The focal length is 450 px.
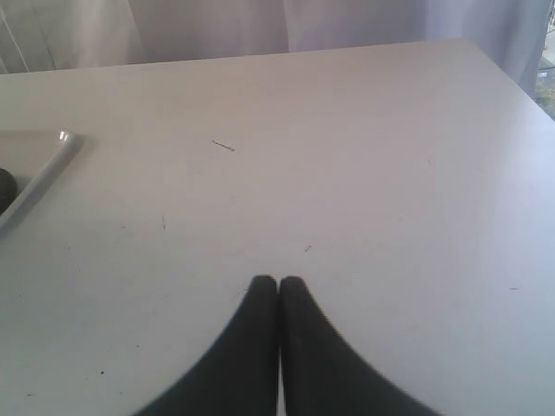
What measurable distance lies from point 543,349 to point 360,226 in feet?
0.47

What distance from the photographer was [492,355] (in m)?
0.27

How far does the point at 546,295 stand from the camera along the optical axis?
298 mm

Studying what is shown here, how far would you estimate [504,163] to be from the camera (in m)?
0.41

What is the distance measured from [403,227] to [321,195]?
0.08 m

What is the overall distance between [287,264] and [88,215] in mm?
190

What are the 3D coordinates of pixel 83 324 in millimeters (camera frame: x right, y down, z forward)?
(-130, 78, 309)

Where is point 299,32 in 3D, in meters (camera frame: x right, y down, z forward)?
(0.034, -0.275, 0.700)

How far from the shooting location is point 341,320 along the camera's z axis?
0.966ft

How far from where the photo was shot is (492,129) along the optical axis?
457 mm

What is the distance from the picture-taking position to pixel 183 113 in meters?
0.55

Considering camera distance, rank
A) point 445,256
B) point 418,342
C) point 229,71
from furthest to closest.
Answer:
point 229,71 > point 445,256 > point 418,342

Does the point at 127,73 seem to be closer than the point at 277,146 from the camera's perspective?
No

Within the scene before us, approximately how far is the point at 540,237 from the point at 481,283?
7.0 centimetres

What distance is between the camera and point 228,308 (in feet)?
1.01

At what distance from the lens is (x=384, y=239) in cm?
34.8

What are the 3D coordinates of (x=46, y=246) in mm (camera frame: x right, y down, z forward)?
(-190, 32, 376)

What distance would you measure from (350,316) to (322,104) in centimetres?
30.6

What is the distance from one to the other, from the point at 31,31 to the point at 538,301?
77.7 centimetres

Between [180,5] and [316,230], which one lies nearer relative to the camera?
[316,230]

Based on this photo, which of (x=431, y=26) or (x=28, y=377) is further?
(x=431, y=26)

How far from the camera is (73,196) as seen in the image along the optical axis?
429mm

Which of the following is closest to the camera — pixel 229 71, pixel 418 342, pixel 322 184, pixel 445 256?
pixel 418 342
